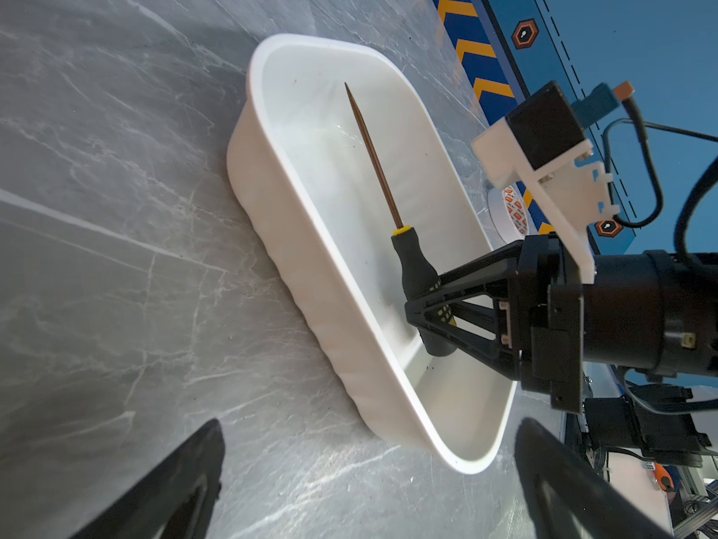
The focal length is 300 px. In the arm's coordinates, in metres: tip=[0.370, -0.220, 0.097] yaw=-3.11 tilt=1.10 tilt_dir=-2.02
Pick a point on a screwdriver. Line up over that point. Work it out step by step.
Screwdriver: at (410, 266)
Spot straight below the gripper: (256, 432)
Gap right in the image ≈ 0.083 m
Gap up in the image ≈ 0.099 m
Image right, in the arm's axes = (cos(yaw), sin(yaw)) = (cos(-3.11), sin(-3.11)) = (-1.000, -0.032)
Image up, in the arm's axes = (-sin(yaw), cos(yaw)) = (0.032, -1.000)
Move = gap right · image right + gap up · image up = 0.083 · (-1.000, -0.032) + 0.099 · (0.032, -1.000) = (-0.080, -0.102) m
New position = tip + move = (0.370, -0.220) + (-0.080, -0.102) = (0.290, -0.322) m
Length of the move = √((-0.080)² + (-0.102)²) = 0.130 m
Lined up to begin with (within 0.02 m)? 0.130 ≥ 0.02, so no
